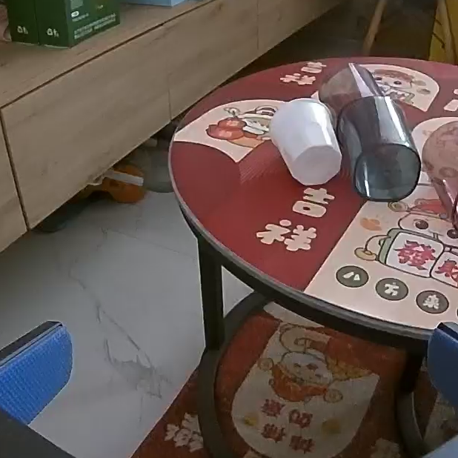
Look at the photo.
[request] Before the grasp: does the white paper cup @ [303, 137] fit within a 3cm grip aperture? Return a boolean.
[reply] False
[request] Can u tell how long the white paper cup @ [303, 137] is
Tell me briefly.
[reply] 8.5cm, roughly.
[request] How far off is the white paper cup @ [303, 137] from whoever took this picture? Tell me briefly.
[reply] Maybe 50.0cm.
